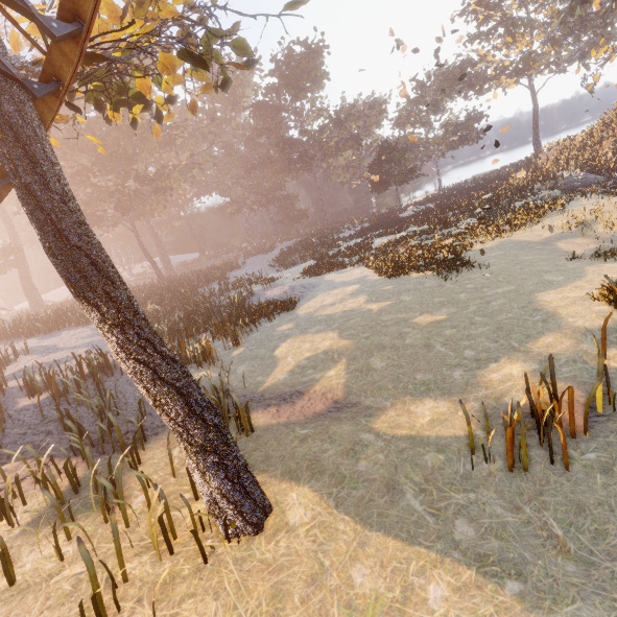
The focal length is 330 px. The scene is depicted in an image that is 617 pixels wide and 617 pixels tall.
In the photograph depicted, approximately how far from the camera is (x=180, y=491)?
6.12m

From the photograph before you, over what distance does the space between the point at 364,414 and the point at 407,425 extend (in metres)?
1.02

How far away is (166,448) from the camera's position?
749 cm

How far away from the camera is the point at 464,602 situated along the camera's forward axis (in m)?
3.61

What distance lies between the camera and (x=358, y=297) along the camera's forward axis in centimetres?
1584

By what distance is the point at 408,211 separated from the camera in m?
43.8

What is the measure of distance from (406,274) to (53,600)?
51.5ft

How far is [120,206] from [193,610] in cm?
4256

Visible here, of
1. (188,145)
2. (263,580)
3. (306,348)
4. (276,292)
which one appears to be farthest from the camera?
(188,145)

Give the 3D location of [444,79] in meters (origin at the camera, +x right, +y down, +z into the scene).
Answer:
(20.87, -35.04, 51.45)

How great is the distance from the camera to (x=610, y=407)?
566cm

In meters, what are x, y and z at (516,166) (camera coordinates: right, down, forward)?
(25.91, -17.65, 41.37)

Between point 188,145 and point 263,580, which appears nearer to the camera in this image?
point 263,580

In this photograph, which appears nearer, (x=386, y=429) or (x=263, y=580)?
(x=263, y=580)

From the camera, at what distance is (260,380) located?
10.5 metres

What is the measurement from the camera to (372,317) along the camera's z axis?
41.9 ft

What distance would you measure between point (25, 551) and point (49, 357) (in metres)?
14.2

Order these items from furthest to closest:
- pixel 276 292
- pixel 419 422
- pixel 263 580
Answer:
1. pixel 276 292
2. pixel 419 422
3. pixel 263 580

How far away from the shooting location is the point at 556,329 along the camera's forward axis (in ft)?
27.2

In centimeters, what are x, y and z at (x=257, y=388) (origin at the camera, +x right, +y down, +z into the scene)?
(-152, 240, 995)

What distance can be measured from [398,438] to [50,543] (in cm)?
610

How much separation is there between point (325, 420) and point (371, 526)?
9.69 ft
